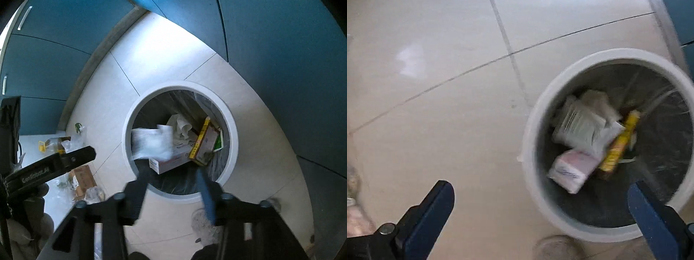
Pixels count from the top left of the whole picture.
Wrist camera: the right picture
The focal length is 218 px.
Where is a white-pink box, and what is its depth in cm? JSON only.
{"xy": [570, 168], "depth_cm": 27.7}
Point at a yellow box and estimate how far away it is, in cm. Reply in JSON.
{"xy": [619, 143], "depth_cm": 35.2}
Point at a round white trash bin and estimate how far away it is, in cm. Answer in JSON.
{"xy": [534, 155], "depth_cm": 25.7}
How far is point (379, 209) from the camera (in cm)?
52.2
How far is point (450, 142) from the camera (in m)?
0.503
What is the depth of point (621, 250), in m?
0.505
